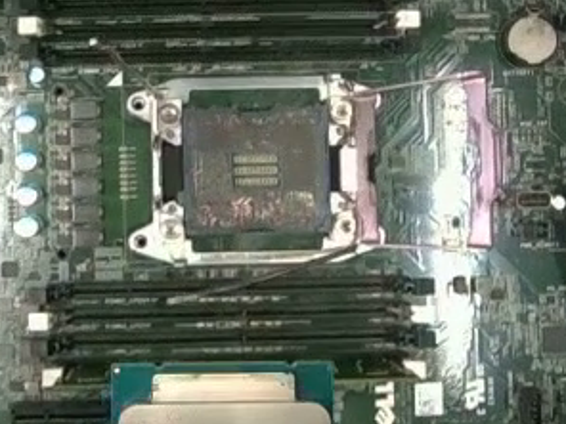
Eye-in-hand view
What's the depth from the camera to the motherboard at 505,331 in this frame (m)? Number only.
0.326

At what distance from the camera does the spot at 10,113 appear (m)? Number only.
0.296

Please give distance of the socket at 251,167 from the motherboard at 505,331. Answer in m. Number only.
0.124

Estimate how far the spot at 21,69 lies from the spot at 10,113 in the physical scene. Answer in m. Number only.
0.019

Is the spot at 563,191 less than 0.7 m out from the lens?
yes

